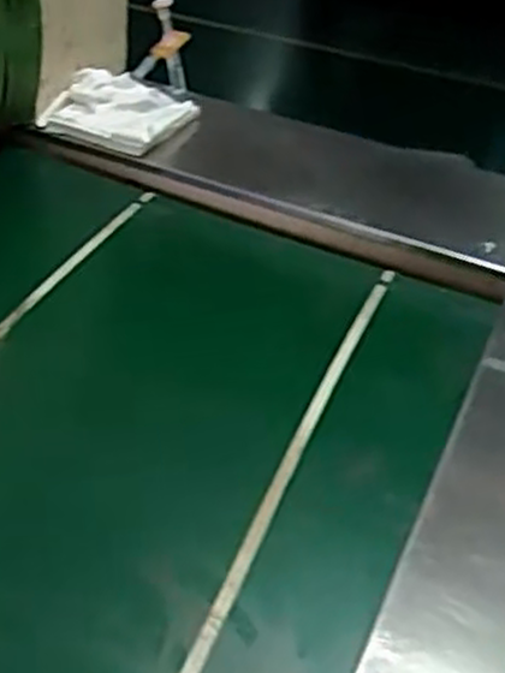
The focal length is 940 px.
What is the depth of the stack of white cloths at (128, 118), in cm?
126.8
